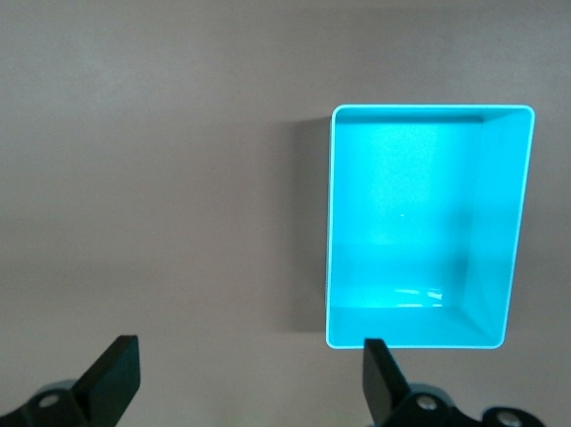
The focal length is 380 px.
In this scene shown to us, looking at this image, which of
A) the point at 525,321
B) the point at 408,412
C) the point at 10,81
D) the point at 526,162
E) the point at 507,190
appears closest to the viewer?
the point at 408,412

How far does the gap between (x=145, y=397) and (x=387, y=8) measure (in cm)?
71.5

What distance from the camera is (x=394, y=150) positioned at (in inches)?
21.98

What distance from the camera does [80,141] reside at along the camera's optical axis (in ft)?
1.82

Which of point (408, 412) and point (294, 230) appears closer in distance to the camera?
point (408, 412)

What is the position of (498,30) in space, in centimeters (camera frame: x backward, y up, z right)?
(-52.3, 25.4, 29.4)

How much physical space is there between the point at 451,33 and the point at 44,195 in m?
0.64

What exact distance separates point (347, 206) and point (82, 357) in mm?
500

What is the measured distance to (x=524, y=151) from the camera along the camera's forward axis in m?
0.47

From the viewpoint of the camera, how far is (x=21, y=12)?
519mm

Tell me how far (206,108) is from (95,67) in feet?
0.55

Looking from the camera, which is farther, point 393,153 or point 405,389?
point 393,153

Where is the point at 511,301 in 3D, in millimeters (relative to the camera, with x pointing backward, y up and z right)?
(-605, -139, 356)

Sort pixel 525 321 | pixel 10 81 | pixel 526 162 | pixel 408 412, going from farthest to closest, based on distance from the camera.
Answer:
pixel 525 321
pixel 10 81
pixel 526 162
pixel 408 412

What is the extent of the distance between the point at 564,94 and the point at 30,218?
0.81 m

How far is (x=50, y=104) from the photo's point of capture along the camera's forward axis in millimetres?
545

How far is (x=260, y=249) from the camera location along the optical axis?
590 millimetres

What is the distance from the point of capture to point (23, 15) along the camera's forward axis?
1.706 ft

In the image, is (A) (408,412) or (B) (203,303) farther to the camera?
(B) (203,303)

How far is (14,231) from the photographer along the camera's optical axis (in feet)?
1.92

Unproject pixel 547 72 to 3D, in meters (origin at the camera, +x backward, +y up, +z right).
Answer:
(-0.534, 0.199, 0.369)

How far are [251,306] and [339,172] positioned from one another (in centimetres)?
25.2

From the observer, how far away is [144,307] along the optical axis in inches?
24.02
